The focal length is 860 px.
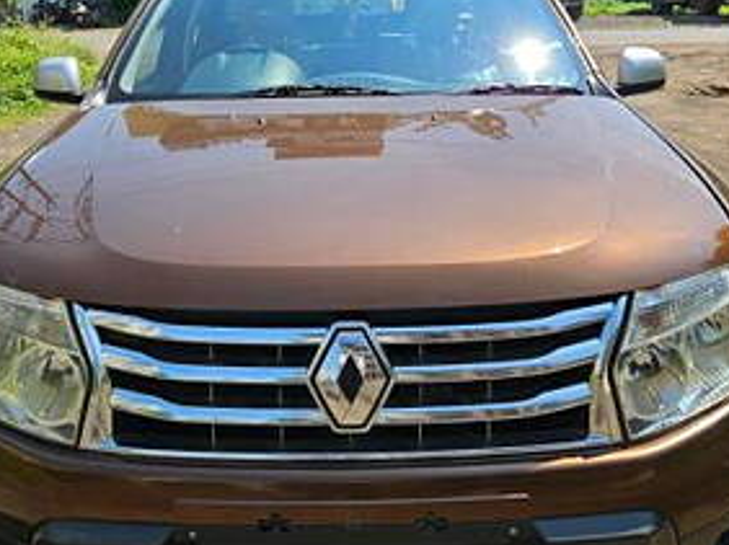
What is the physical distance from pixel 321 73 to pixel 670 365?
4.44ft

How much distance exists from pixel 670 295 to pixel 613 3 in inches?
1388

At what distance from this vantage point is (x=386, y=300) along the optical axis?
1436 millimetres

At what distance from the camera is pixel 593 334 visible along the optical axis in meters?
1.50

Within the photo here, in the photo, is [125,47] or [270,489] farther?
[125,47]

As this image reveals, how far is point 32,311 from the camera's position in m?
1.52

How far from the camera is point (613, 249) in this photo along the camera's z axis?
1.54 metres

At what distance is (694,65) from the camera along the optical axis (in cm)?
1326

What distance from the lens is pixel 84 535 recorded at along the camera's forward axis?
1491 mm

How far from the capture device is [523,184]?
5.62 feet

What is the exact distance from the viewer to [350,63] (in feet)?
8.26

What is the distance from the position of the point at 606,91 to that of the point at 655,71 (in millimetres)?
387

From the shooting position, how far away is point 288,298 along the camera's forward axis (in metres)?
1.43

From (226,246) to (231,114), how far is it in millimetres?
796

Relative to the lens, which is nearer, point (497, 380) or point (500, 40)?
point (497, 380)

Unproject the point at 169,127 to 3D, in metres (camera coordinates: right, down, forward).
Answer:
(-0.49, -0.36, 2.12)

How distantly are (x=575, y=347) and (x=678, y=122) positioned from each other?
299 inches

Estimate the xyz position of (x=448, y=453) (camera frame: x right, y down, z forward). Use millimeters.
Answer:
(138, 294, 1475)

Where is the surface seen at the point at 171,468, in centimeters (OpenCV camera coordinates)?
(-31, 32, 146)

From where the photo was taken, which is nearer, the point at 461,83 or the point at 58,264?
the point at 58,264

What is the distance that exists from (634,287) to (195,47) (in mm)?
1691
